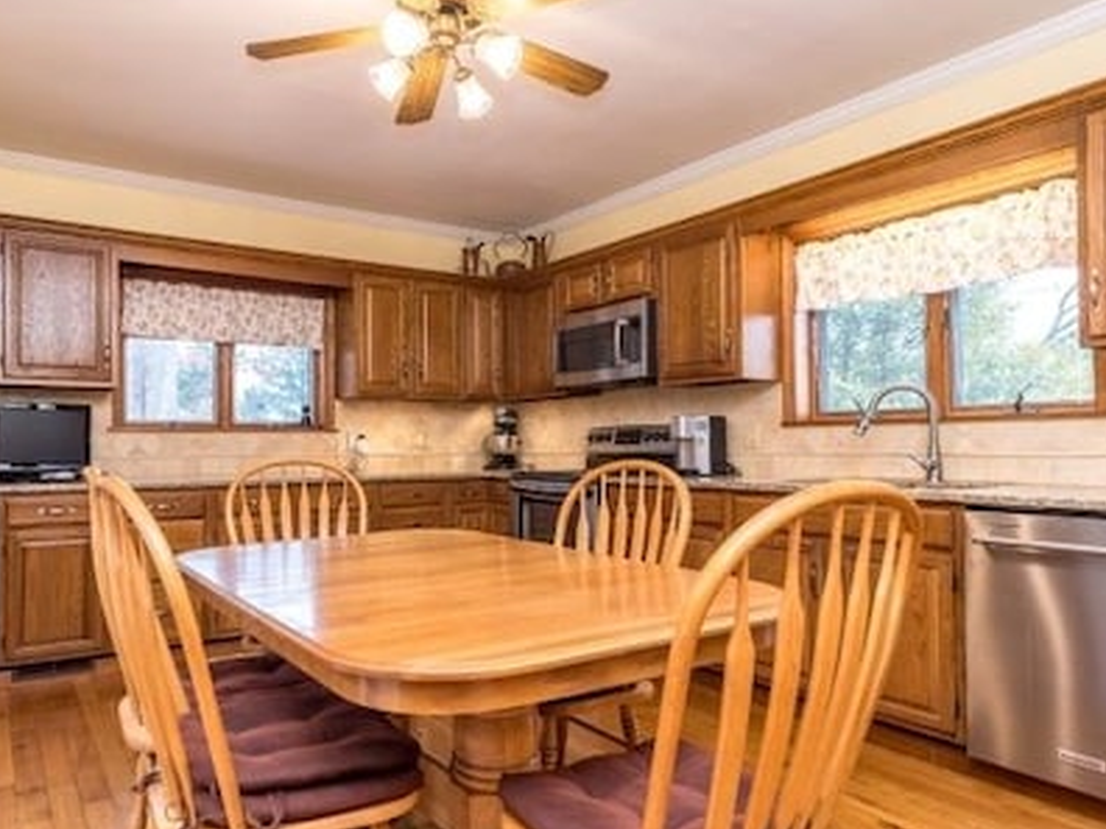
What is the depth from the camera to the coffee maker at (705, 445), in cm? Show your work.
Opposite edges: (702, 414), (702, 476)
Real size across the line of sight ≈ 29.1 cm
Size in pixels = 476 - 414 = 62 px
Focal length ≈ 820 px
Distance = focal length × real size / size in pixels = 820 × 29.1 / 62 = 384.9 cm
